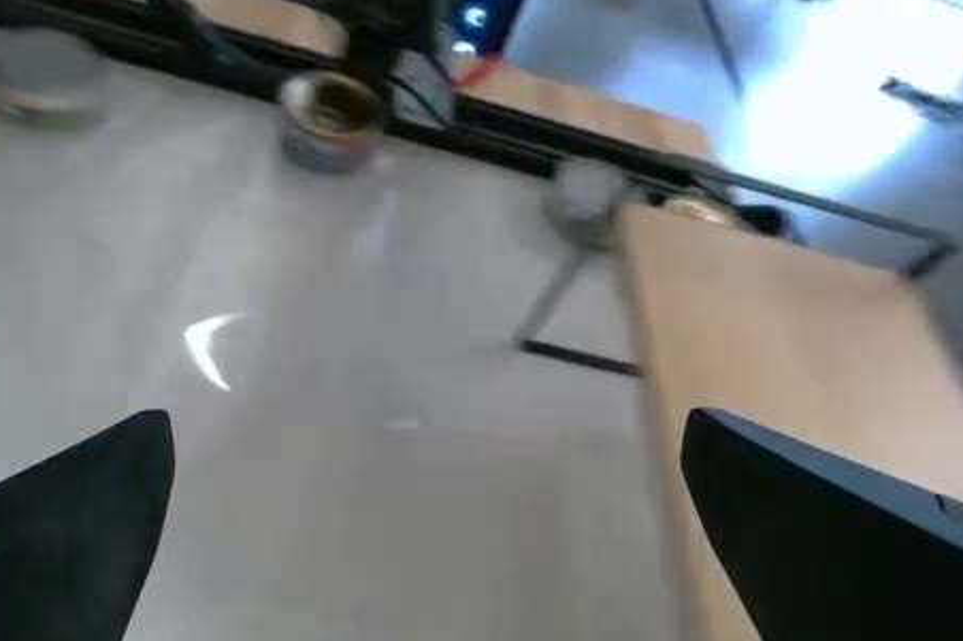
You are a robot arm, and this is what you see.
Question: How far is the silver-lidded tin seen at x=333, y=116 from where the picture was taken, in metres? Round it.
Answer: 0.59

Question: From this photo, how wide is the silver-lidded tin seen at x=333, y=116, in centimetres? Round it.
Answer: 9

